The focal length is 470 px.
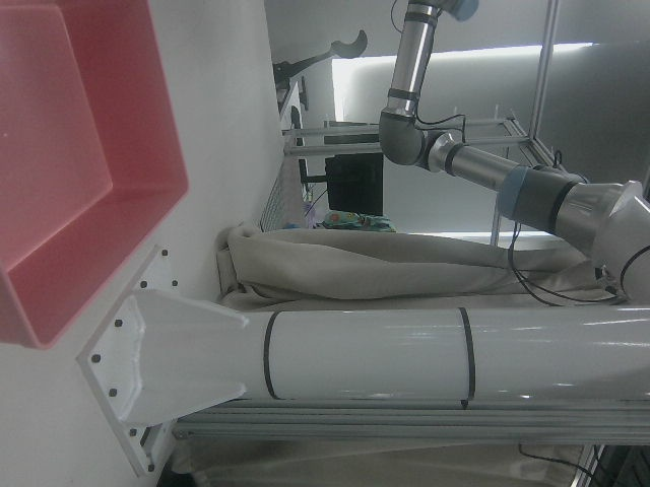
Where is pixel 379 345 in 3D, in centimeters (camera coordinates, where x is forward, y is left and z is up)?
(60.4, -6.7, -13.5)

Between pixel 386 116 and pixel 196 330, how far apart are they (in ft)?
2.714

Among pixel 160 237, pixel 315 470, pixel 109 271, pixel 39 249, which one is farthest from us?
pixel 315 470

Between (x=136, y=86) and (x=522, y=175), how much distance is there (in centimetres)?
76.6

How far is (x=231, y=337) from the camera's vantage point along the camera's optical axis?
63.2 centimetres

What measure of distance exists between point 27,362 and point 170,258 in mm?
333

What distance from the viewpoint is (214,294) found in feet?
3.223

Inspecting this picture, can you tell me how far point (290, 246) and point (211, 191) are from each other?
0.671 feet

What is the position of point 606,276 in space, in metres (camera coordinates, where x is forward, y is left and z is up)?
(0.888, -0.529, -0.067)

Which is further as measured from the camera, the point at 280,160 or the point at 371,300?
the point at 280,160

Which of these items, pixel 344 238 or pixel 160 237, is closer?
pixel 160 237

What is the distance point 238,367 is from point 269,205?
3.140 feet

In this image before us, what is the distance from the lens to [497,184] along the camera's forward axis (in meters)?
1.168

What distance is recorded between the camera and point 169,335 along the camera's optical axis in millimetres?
645

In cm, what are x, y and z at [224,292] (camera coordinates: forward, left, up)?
(103.1, 22.6, -11.3)

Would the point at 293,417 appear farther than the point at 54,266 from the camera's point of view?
Yes

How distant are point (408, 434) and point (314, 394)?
0.677 feet

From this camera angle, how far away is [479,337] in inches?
23.44

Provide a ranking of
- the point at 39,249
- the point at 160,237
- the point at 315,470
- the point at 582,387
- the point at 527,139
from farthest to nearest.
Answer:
the point at 527,139 → the point at 315,470 → the point at 160,237 → the point at 582,387 → the point at 39,249

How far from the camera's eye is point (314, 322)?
63.8cm

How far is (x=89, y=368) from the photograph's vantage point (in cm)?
53.7

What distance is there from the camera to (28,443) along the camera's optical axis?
0.453m

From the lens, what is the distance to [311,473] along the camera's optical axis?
0.983 metres
